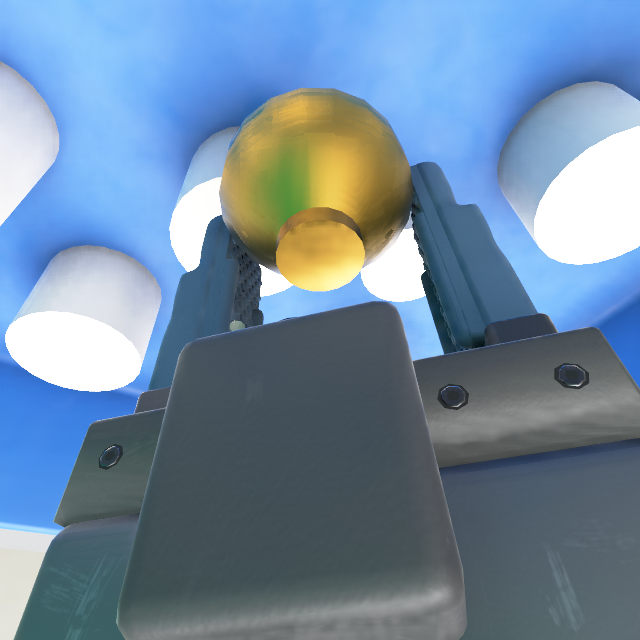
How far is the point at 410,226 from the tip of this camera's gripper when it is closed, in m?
0.07

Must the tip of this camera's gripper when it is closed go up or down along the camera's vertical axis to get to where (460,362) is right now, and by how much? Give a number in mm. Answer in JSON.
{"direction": "down", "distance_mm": 42}

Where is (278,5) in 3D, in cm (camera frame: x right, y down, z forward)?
(-1.7, -12.7, 17.3)

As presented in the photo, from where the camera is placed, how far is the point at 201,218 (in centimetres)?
18.4

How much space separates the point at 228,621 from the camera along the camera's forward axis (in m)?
0.04

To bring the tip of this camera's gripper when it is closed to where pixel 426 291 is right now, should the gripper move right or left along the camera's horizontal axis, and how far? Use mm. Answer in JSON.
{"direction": "right", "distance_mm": 30}

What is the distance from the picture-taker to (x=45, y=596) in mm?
62

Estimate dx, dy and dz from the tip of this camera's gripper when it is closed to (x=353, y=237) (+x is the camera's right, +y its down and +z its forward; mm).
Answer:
(6, 13, -43)

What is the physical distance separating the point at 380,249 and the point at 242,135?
0.05 m

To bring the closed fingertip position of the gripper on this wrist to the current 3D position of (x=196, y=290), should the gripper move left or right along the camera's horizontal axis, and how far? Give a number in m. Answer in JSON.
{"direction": "left", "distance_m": 0.038}

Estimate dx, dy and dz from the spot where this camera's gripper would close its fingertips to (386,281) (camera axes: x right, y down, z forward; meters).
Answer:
(0.033, 0.014, 0.074)

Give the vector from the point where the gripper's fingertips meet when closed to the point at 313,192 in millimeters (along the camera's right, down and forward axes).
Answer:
(-4, 2, -43)

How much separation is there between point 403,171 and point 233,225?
0.05 meters

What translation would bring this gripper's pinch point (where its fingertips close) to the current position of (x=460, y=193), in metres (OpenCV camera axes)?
(0.075, -0.035, 0.083)

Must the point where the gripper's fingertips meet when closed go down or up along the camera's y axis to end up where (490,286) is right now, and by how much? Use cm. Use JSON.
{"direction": "down", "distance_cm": 2.7}

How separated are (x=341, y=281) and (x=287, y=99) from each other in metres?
0.05

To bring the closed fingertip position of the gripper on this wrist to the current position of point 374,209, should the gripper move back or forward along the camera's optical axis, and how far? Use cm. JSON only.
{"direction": "back", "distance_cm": 3.6}

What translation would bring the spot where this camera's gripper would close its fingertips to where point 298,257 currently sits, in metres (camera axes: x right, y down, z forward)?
(-0.008, 0.018, -0.039)

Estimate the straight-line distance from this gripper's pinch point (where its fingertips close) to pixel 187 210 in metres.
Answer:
0.07

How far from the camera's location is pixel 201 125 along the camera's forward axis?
205 millimetres
